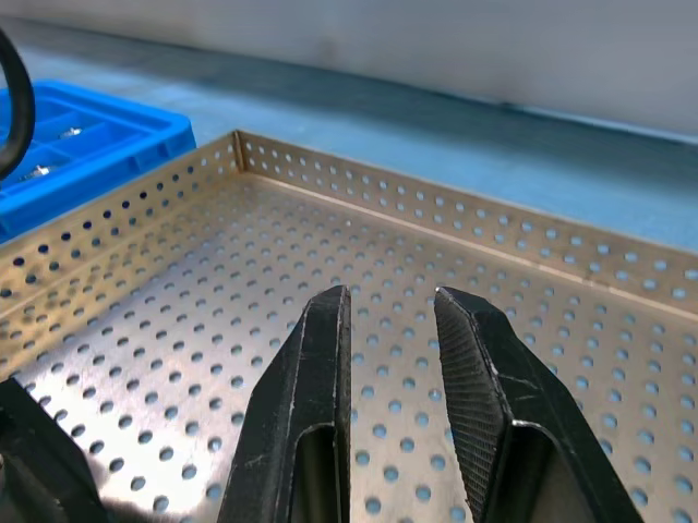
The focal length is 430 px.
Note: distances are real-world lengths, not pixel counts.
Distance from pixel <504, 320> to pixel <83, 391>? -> around 22.1 cm
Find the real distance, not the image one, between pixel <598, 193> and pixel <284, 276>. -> around 25.3 cm
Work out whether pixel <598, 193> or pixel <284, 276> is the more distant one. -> pixel <598, 193>
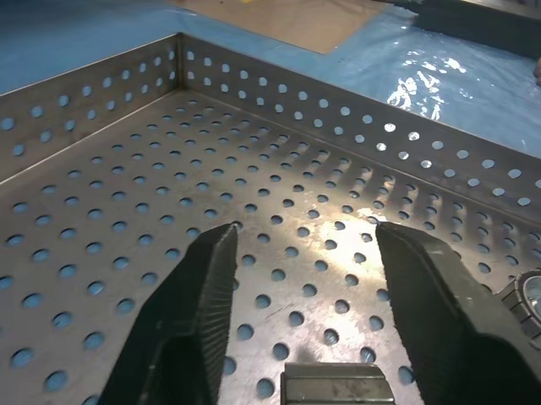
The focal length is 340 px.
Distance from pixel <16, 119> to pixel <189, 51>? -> around 12.1 cm
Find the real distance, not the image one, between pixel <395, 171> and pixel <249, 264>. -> around 12.6 cm
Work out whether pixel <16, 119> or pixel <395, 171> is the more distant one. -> pixel <395, 171>
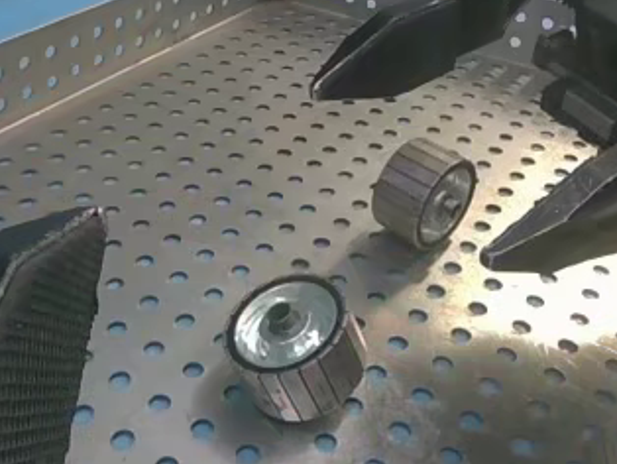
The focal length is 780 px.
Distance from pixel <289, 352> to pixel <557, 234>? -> around 7.4 cm
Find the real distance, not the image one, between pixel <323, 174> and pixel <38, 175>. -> around 11.4 cm
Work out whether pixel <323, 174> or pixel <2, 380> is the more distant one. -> pixel <323, 174>
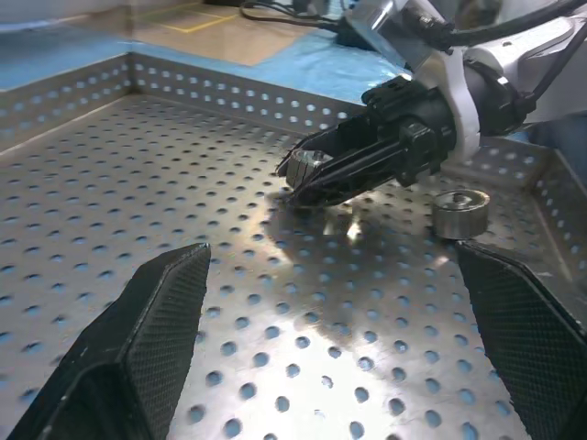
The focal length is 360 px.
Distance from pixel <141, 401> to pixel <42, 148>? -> around 26.7 cm
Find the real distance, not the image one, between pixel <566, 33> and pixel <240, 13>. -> around 72.3 cm
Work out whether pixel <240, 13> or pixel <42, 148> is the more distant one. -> pixel <240, 13>
